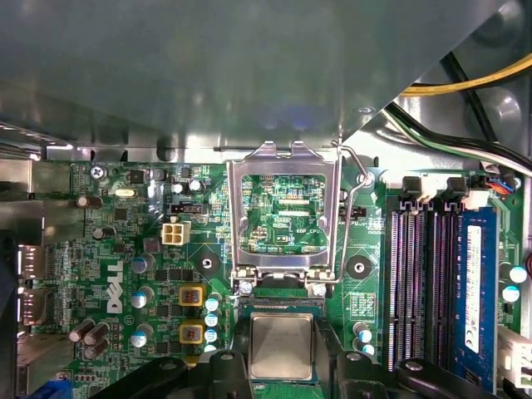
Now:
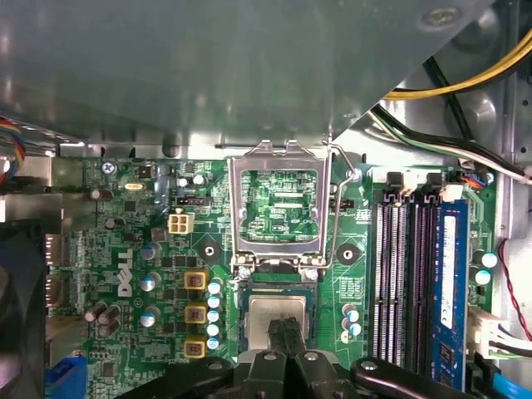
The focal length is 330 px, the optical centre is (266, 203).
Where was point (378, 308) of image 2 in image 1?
[393, 328]
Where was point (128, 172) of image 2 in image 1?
[119, 177]
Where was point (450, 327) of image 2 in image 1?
[476, 350]
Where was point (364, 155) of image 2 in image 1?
[376, 158]
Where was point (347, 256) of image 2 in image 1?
[358, 269]
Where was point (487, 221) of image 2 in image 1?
[513, 231]
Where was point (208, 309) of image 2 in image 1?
[205, 328]
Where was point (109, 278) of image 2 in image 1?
[97, 293]
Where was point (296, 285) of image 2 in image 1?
[302, 301]
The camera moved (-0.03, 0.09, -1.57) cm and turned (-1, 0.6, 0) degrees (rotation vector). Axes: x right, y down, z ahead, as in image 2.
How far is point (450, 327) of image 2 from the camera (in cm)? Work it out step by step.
Same point in image 1: (476, 350)
Lens distortion: small
Without the rotation = (476, 350) rotated by (1, -0.6, 0) degrees = (470, 342)
Parallax in x = 470 − 450 = 20 px
Pixels from centre = 470 − 266 = 204 px
Depth = (focal length × move right − pixels from centre × move ahead) / parallax = (330 × (-0.03) − 204 × (-1.57)) / 20 = (-9.9 − (-320.28)) / 20 = 310.38 / 20 = 15.5 cm
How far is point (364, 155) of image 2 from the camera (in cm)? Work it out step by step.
Same point in image 1: (376, 158)
Lens distortion: small
Without the rotation = (376, 158) rotated by (1, -0.6, 0) degrees = (372, 152)
Parallax in x = 372 − 364 = 8 px, too small to triangulate
Depth by eye ≈ 18.8 cm
